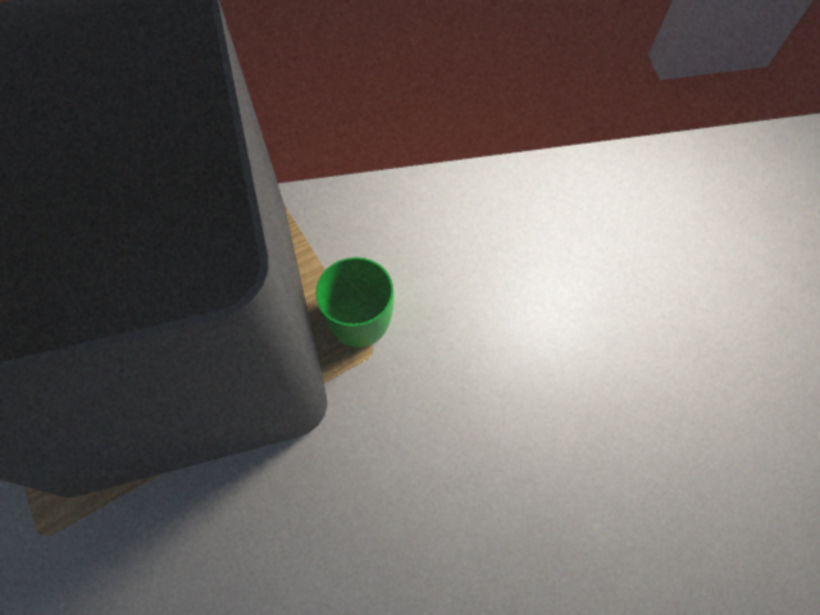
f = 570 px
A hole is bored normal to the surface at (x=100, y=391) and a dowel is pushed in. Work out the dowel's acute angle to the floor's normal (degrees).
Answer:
90
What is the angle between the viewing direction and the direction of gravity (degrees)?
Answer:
26
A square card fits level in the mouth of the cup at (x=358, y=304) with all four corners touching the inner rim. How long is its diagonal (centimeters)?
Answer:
8.0
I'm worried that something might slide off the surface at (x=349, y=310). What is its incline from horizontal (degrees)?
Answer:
0
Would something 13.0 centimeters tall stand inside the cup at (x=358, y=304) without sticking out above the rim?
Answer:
no
